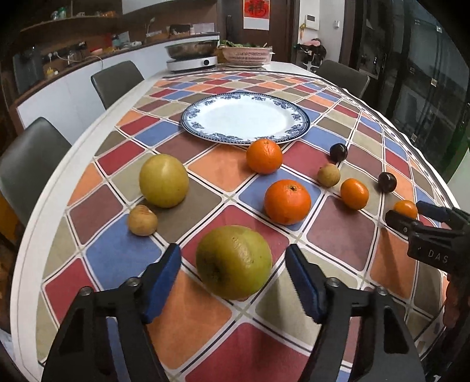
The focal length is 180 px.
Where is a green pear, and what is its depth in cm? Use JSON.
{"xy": [233, 261], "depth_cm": 9.2}
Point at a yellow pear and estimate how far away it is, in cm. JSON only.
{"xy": [163, 181], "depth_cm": 14.3}
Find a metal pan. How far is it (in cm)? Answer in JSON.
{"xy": [192, 50], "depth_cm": 56.1}
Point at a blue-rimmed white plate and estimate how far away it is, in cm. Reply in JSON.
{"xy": [245, 117], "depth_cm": 28.2}
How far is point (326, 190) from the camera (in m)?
0.182
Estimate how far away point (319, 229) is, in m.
0.152
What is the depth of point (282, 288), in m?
0.120
